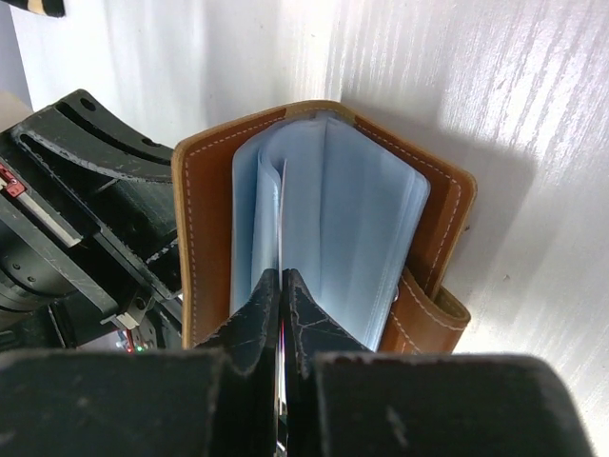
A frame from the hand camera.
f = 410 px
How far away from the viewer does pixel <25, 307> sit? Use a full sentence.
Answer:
From the lens, pixel <25, 307> is about 20.5 cm away.
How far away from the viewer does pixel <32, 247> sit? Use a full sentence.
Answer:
From the lens, pixel <32, 247> is about 16.8 cm away.
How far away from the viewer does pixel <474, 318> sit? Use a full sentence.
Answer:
From the lens, pixel <474, 318> is about 15.2 cm away.
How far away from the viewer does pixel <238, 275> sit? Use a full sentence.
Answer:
From the lens, pixel <238, 275> is about 15.3 cm away.
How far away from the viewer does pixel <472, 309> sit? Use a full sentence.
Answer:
From the lens, pixel <472, 309> is about 15.2 cm away.
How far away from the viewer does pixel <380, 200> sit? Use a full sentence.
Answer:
From the lens, pixel <380, 200> is about 14.2 cm away.
